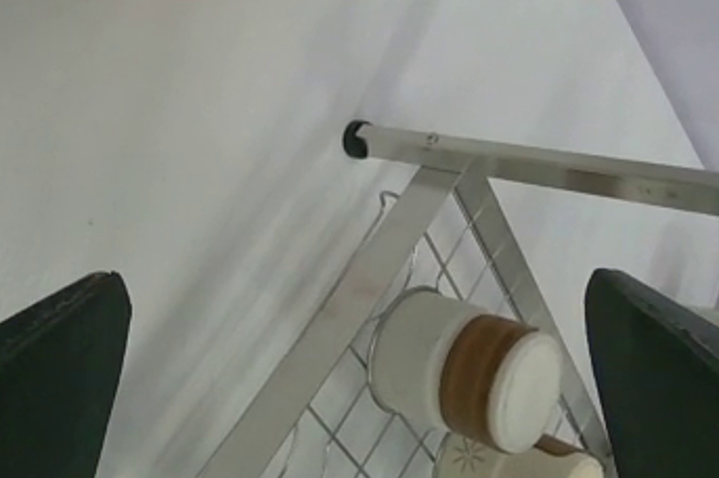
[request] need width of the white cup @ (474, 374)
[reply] 6.5 centimetres.
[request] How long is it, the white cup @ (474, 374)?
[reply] 10.5 centimetres.
